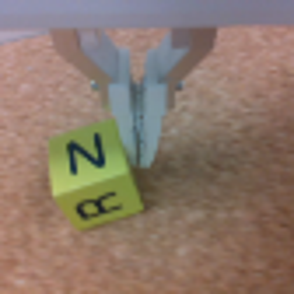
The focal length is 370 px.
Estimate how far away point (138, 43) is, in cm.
27.3
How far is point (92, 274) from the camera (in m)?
0.167
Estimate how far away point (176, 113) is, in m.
0.222
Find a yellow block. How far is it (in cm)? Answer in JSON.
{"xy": [92, 180], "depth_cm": 15.6}
